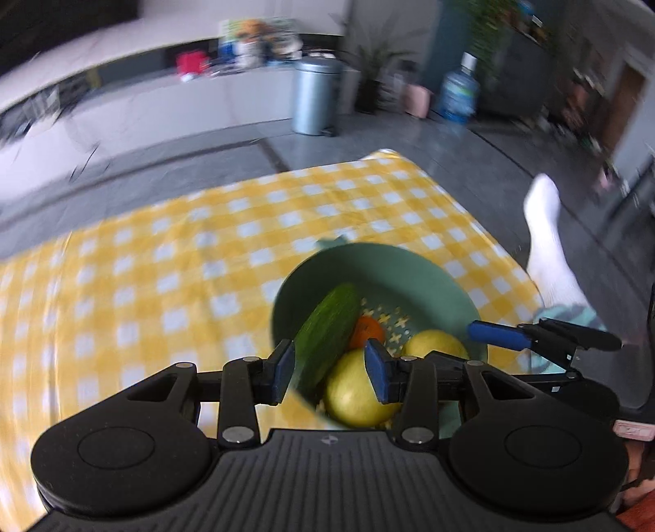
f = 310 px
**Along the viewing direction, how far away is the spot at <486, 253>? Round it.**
45 cm

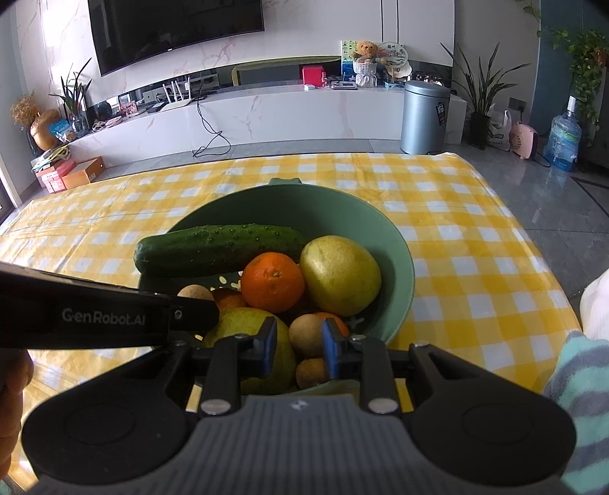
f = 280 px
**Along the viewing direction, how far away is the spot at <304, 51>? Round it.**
142 cm

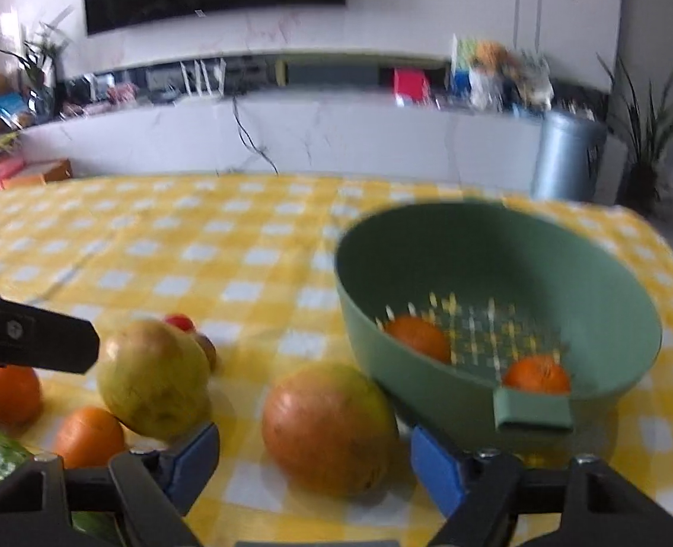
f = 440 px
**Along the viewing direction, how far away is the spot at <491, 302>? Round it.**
33 cm

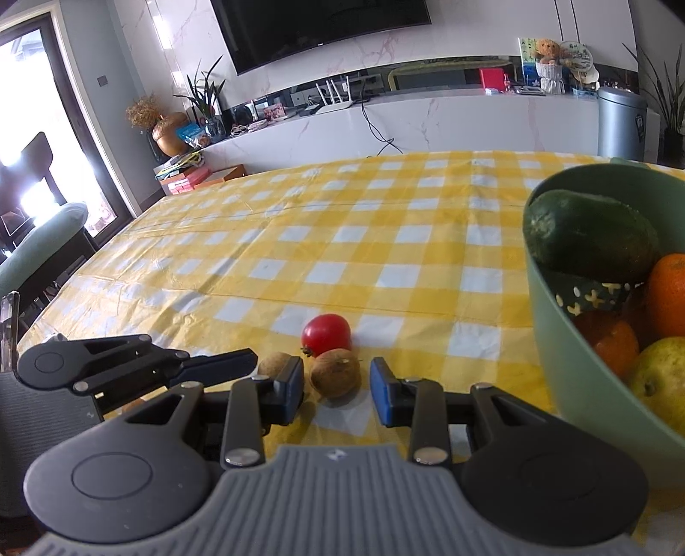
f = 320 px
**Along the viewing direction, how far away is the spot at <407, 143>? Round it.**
149 cm

